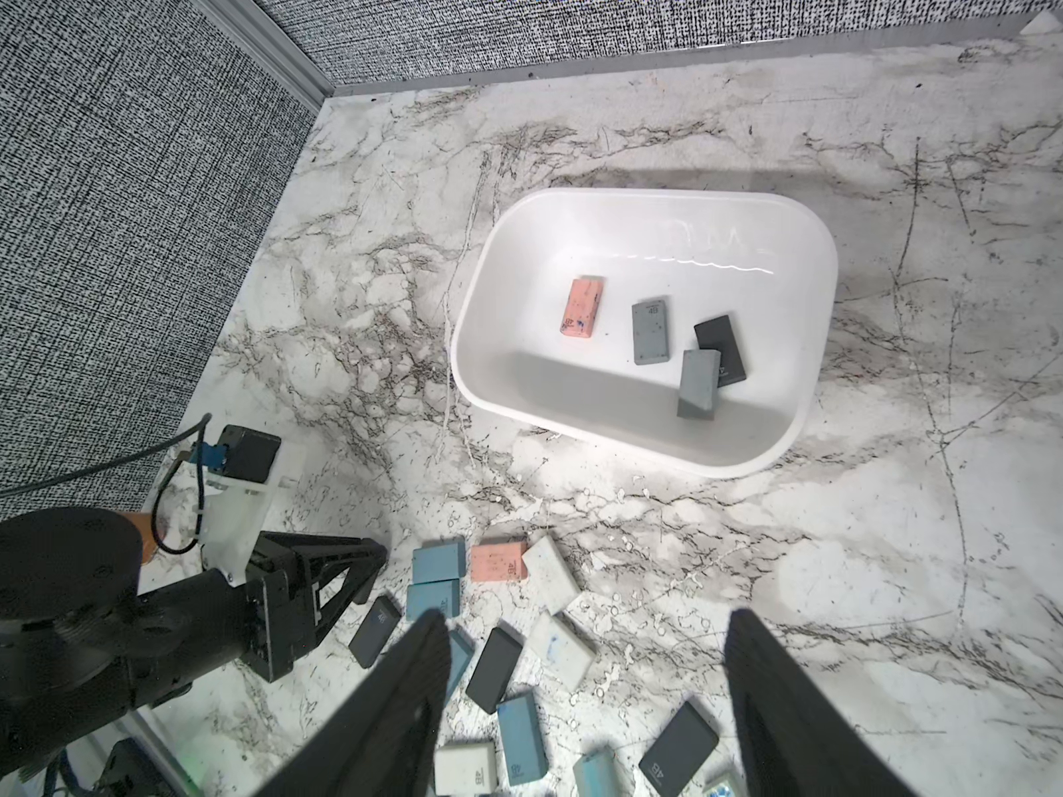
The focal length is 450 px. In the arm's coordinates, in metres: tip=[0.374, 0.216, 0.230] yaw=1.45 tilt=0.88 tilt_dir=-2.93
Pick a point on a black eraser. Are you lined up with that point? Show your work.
Black eraser: pixel (713, 333)
Where the gripper would land, going straight down: (716, 592)
Gap right in the picture ≈ 0.014 m
Gap up in the picture ≈ 0.160 m
Picture right, in the arm's axes = (cos(yaw), sin(yaw)) = (cos(1.45), sin(1.45)) = (0.121, 0.993)
Picture up, in the arm's axes = (-sin(yaw), cos(yaw)) = (-0.993, 0.121)
Move = gap right · picture right + gap up · picture up = 0.014 · (0.121, 0.993) + 0.160 · (-0.993, 0.121) = (-0.157, 0.033) m
Goal = tip + move = (0.374, 0.216) + (-0.157, 0.033) = (0.217, 0.249) m
Length of the move = √((-0.157)² + 0.033²) = 0.160 m
Lined up (within 0.02 m)? 0.160 ≥ 0.02, so no
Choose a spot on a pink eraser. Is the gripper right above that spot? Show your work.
Pink eraser: pixel (585, 291)
Where the gripper would land, going straight down: (716, 592)
Gap right in the picture ≈ -0.086 m
Gap up in the picture ≈ 0.213 m
Picture right, in the arm's axes = (cos(yaw), sin(yaw)) = (cos(1.45), sin(1.45)) = (0.121, 0.993)
Picture up, in the arm's axes = (-sin(yaw), cos(yaw)) = (-0.993, 0.121)
Move = gap right · picture right + gap up · picture up = -0.086 · (0.121, 0.993) + 0.213 · (-0.993, 0.121) = (-0.222, -0.060) m
Goal = tip + move = (0.374, 0.216) + (-0.222, -0.060) = (0.152, 0.156) m
Length of the move = √((-0.222)² + (-0.060)²) = 0.230 m
Lined up (within 0.02 m)? 0.230 ≥ 0.02, so no
